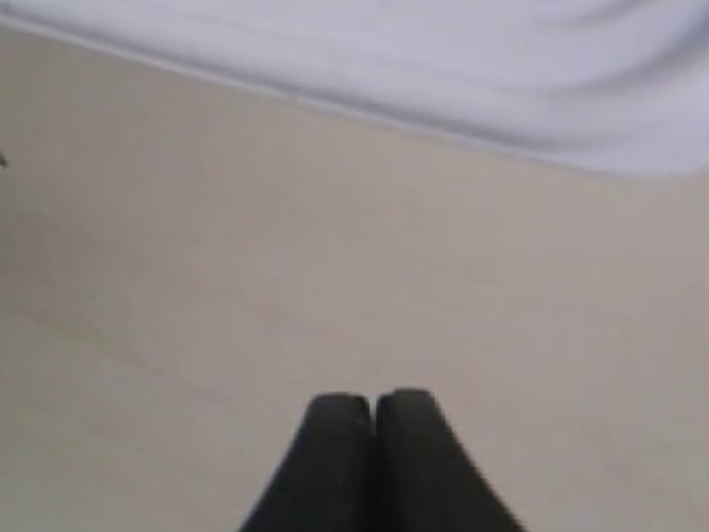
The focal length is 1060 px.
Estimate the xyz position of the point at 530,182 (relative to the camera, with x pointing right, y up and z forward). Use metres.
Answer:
(0.028, 0.013, 0.168)

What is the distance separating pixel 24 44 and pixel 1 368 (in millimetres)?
60

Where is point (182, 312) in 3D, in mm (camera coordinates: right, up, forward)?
(-30, -8, 189)

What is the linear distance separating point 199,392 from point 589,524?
0.225 ft

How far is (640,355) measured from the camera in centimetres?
16.5

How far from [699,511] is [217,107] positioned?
0.10 meters

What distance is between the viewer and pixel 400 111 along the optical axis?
109 millimetres

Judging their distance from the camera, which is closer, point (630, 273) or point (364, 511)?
point (364, 511)

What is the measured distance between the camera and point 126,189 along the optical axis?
190 mm

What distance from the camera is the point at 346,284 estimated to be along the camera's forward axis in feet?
0.59

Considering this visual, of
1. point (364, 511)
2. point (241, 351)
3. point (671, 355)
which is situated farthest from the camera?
point (241, 351)

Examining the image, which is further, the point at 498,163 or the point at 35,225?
the point at 35,225

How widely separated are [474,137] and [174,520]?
0.366 feet

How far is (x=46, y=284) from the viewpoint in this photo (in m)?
0.20

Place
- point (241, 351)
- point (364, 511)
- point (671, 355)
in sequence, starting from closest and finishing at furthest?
point (364, 511) → point (671, 355) → point (241, 351)

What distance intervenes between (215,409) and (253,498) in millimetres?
16

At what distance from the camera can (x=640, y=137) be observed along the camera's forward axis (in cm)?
10.2

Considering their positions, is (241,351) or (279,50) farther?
(241,351)

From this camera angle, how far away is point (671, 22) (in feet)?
0.33

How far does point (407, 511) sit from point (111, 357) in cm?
11.3

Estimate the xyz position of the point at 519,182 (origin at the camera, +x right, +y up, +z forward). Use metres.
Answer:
(0.026, 0.013, 0.168)

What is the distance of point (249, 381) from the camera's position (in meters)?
0.19

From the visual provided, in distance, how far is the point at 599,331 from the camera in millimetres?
167
